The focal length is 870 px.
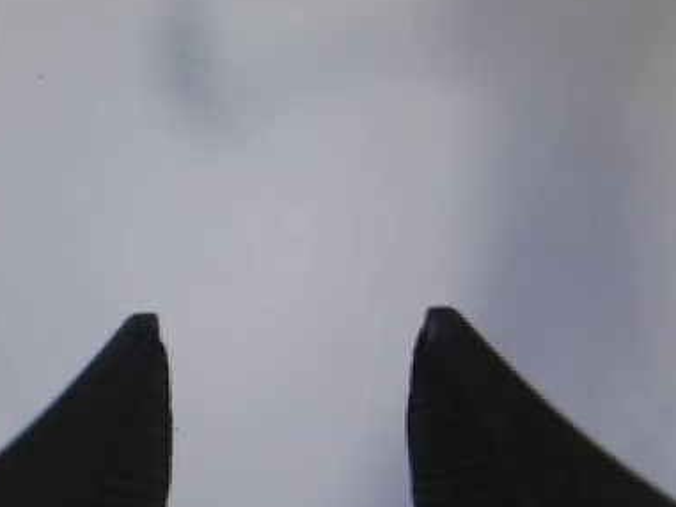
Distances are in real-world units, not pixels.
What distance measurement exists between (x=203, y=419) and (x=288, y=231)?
0.247ft

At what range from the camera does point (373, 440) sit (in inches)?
12.39

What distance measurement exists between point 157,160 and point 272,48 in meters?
0.053

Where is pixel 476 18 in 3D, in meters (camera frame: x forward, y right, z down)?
(0.268, 0.043, -0.073)

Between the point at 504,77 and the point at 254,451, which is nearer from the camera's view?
the point at 504,77

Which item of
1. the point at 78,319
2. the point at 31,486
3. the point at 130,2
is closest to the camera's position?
the point at 31,486

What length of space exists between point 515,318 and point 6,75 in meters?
0.186

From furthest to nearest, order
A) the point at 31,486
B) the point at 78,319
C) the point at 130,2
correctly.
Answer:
the point at 78,319 > the point at 130,2 > the point at 31,486

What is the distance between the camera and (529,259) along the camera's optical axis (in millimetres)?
294

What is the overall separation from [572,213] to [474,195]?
1.26 inches

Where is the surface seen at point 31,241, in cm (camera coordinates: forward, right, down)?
(29.1, -10.4, -0.4)

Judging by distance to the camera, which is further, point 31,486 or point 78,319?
point 78,319

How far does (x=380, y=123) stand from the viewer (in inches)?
10.98

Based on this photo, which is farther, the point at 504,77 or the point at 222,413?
the point at 222,413

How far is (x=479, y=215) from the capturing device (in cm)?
28.9

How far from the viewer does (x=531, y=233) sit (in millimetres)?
291

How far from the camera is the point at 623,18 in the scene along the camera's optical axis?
26.9 centimetres

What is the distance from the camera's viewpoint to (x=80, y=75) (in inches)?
10.77

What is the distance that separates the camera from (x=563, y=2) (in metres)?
0.267

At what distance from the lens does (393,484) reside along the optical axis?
0.320 m

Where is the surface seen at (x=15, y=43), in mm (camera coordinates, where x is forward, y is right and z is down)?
(270, -104, -67)

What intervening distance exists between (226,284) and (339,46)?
0.089 meters

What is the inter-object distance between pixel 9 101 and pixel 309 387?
0.140 m
